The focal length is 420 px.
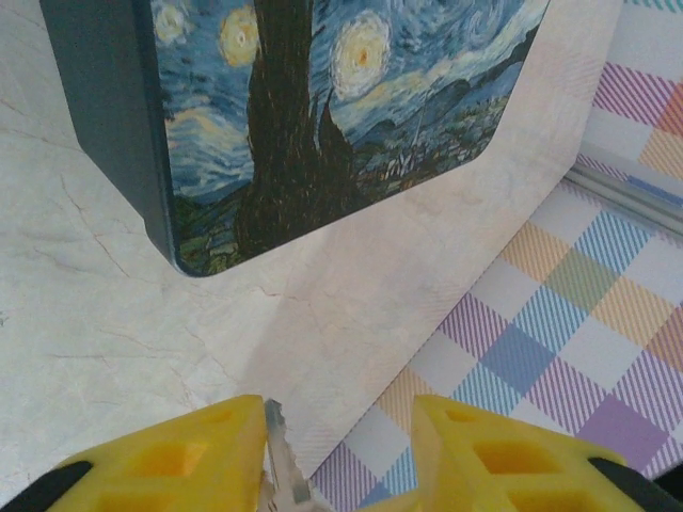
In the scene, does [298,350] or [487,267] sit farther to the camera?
[487,267]

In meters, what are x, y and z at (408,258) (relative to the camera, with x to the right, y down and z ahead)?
(0.075, 0.001, 0.432)

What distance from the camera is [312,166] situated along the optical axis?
0.422 ft

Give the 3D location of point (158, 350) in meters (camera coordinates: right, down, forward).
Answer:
(-0.103, 0.054, 0.243)

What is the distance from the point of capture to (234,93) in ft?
0.312

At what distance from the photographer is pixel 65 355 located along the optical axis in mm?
199

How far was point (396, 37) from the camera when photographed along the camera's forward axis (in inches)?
4.77

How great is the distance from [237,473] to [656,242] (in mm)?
835

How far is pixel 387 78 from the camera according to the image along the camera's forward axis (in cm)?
12.9

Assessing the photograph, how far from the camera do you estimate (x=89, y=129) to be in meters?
0.130

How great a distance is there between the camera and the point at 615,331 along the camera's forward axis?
667 millimetres

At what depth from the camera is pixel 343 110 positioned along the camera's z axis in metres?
0.124

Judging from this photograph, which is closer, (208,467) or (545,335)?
(208,467)

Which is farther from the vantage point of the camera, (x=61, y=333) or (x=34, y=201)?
(x=61, y=333)

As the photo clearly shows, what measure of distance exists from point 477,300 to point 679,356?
30.2 cm

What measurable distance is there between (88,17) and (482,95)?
5.84 inches

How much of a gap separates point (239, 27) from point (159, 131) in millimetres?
28

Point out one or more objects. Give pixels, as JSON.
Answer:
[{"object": "key", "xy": [280, 452]}]
